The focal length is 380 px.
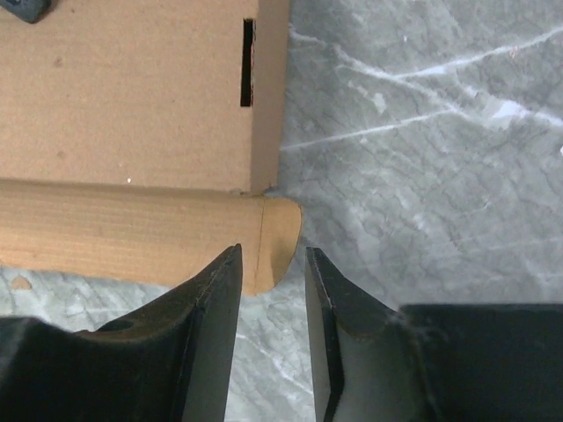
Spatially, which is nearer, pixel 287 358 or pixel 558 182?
pixel 558 182

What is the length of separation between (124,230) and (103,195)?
0.070 feet

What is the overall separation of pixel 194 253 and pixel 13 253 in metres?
0.105

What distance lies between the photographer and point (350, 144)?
179 millimetres

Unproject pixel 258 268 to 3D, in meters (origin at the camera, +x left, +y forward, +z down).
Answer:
(0.012, 0.193, 0.029)

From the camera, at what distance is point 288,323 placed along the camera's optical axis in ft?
0.638

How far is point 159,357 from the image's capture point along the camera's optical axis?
57 millimetres

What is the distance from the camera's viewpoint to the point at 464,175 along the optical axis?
17.4 cm

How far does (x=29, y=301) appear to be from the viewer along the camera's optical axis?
0.708 feet

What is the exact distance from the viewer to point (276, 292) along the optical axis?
19.3 cm

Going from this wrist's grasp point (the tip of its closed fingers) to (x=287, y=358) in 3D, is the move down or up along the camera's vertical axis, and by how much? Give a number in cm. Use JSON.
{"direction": "down", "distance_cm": 5.8}

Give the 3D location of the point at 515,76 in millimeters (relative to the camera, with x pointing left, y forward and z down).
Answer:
(-104, 165, -59)

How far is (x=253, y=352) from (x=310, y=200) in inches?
3.34

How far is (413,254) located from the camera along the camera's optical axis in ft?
0.594

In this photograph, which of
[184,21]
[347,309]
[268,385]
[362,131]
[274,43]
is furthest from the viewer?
[268,385]

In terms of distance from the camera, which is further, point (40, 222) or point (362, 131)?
point (40, 222)

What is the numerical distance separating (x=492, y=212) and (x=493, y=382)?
0.166 meters

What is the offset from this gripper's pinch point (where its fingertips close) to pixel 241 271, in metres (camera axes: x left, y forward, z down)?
(0.013, 0.003, 0.006)

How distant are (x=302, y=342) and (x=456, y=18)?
0.169m

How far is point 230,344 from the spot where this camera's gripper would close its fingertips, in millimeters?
39

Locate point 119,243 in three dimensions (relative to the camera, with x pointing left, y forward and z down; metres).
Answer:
(0.086, 0.202, 0.017)

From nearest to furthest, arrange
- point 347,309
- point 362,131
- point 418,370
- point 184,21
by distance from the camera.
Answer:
point 418,370 < point 347,309 < point 184,21 < point 362,131

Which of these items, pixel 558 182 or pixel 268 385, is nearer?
pixel 558 182

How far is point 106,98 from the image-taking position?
0.456 feet

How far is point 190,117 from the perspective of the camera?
0.137 meters

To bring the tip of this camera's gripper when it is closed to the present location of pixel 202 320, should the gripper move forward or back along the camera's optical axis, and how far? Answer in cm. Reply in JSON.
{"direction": "back", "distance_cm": 6.6}
